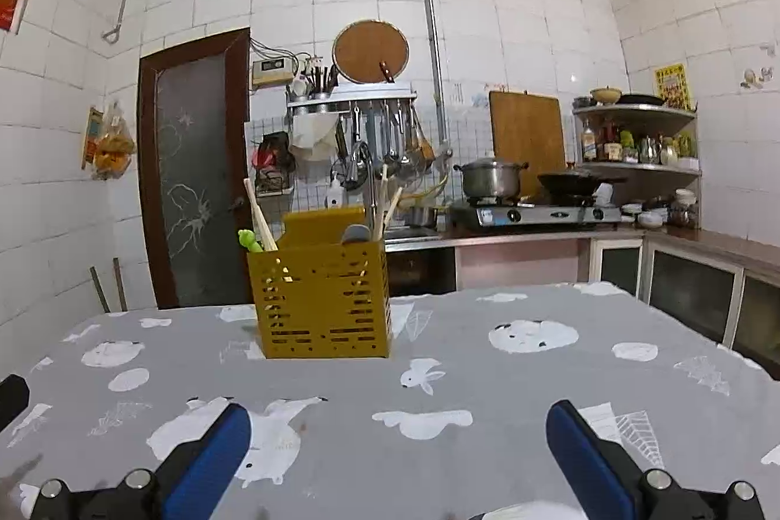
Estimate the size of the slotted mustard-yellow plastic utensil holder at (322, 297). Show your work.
True size ≈ 13.0 cm
Opposite edges: (317, 243), (319, 357)
Apparent size = √((319 - 317)² + (357 - 243)²) = 114 px
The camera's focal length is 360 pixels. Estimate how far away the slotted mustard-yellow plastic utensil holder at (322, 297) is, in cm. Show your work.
Distance = focal length × true size / apparent size = 360 × 13.0 / 114 = 41.1 cm
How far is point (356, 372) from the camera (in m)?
0.37
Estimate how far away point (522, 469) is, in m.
0.21
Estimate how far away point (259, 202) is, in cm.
158.5
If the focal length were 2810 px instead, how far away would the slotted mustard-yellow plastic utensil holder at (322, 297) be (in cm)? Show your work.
Distance = focal length × true size / apparent size = 2810 × 13.0 / 114 = 320.4 cm
